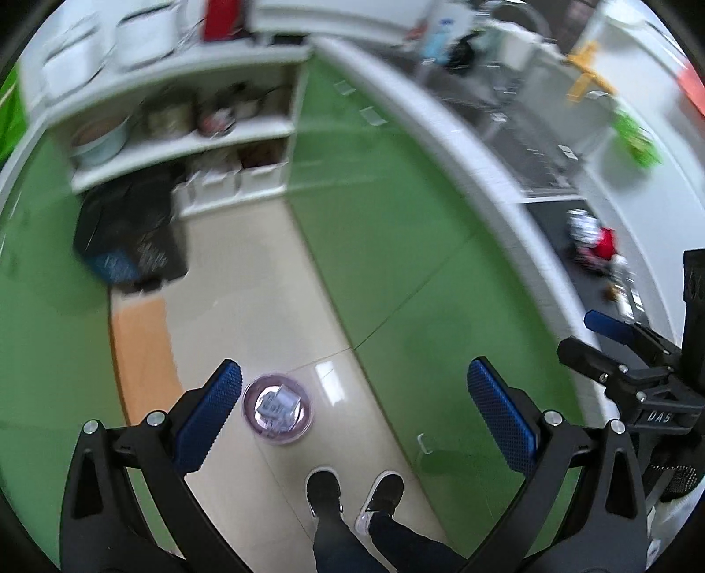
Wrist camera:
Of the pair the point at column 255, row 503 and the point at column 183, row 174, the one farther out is the point at column 183, row 174.
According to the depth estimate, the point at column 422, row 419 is 67.5 cm from the camera.
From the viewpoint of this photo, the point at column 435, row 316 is 52.0 cm away.
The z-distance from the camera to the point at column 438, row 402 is 58.6 cm.
